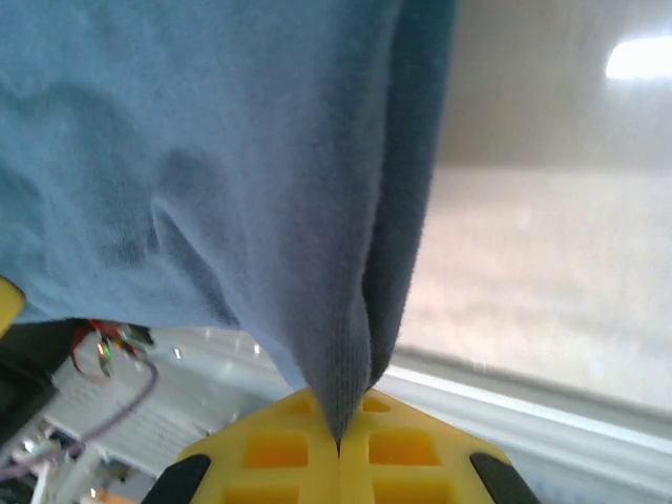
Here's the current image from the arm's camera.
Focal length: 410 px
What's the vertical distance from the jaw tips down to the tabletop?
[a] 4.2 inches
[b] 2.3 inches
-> [b] 2.3 inches
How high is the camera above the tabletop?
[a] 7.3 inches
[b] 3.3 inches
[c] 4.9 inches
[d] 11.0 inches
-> [b] 3.3 inches
